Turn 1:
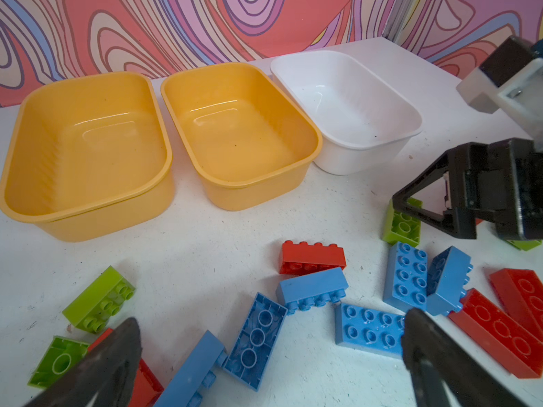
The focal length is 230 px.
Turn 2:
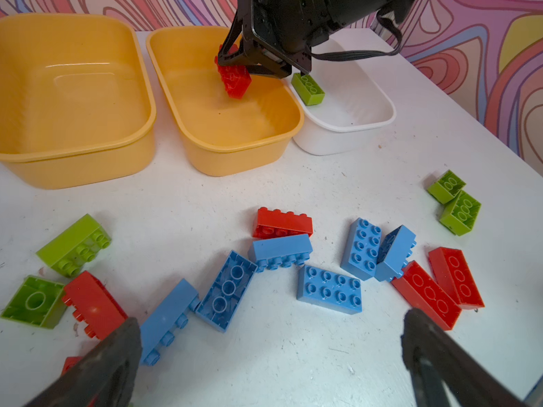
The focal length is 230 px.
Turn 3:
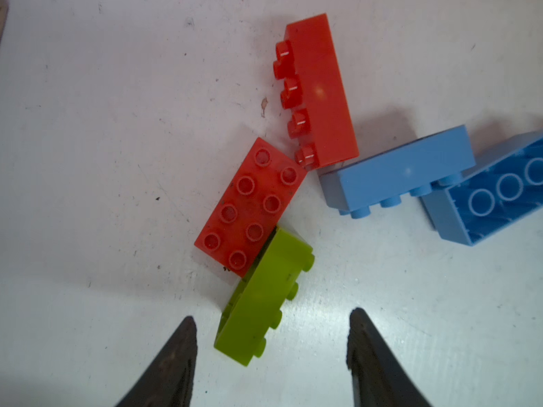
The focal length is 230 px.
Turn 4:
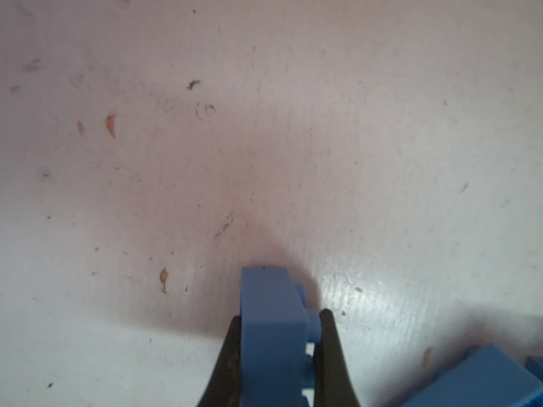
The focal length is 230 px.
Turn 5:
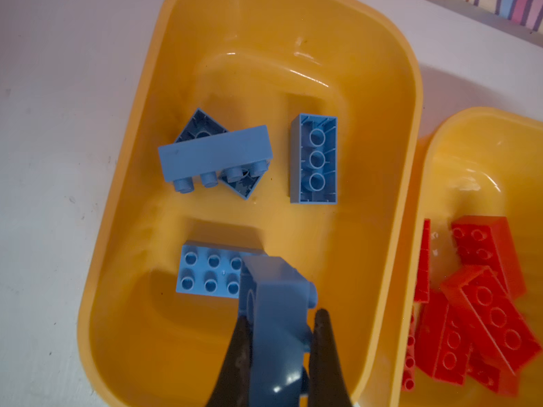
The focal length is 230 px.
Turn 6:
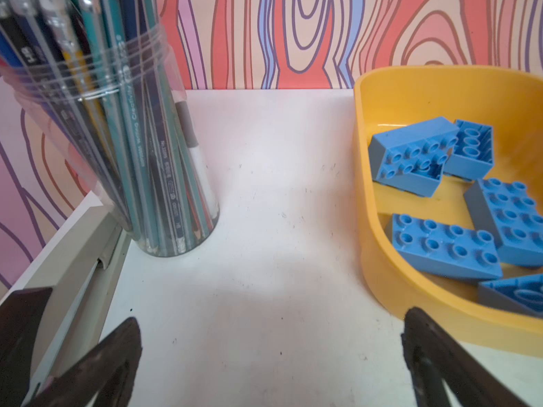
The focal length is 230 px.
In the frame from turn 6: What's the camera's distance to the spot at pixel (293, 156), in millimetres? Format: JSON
{"answer_mm": 273}

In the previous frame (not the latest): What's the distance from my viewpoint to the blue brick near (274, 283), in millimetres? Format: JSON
{"answer_mm": 79}

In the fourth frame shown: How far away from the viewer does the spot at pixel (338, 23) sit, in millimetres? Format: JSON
{"answer_mm": 81}

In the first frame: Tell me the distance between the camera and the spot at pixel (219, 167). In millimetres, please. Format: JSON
{"answer_mm": 329}

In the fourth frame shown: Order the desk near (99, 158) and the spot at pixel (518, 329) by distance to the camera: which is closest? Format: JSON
{"answer": "desk near (99, 158)"}

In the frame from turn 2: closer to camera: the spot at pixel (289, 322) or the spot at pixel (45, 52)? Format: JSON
{"answer": "spot at pixel (289, 322)"}

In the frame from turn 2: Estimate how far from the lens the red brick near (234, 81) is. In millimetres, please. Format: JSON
{"answer_mm": 299}

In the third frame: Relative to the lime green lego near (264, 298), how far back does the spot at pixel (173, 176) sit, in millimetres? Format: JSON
{"answer_mm": 21}

